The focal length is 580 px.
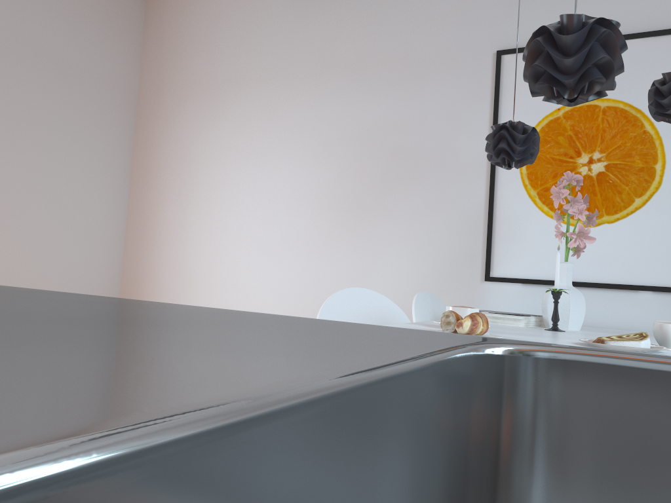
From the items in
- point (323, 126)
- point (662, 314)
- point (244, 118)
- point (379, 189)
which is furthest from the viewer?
point (244, 118)

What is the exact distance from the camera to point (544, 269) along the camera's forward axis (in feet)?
8.12

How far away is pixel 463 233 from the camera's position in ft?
8.74

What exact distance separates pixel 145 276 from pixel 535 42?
261 centimetres

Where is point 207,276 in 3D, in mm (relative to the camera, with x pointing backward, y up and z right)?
(-3351, -179, -639)

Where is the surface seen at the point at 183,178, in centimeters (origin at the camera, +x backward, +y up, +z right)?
(-351, 40, -81)

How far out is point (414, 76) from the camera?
2.85m

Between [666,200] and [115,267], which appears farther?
[115,267]

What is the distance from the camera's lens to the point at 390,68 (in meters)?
2.91

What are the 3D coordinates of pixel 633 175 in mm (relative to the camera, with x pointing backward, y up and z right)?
(-2344, 282, 1272)

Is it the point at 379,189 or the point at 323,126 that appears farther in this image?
the point at 323,126

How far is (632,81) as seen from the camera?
238 centimetres

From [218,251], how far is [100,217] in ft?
2.63

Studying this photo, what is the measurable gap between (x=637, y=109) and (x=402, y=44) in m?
1.12

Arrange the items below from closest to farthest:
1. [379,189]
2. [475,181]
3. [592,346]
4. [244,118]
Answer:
[592,346]
[475,181]
[379,189]
[244,118]

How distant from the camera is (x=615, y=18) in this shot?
7.99 feet

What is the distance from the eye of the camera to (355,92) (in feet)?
9.83

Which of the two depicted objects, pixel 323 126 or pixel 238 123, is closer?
pixel 323 126

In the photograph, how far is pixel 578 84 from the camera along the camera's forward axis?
179 cm

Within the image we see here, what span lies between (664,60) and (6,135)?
3.07 metres

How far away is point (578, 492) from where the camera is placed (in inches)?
8.3

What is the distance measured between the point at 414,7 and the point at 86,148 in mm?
2012

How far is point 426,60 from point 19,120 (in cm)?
212
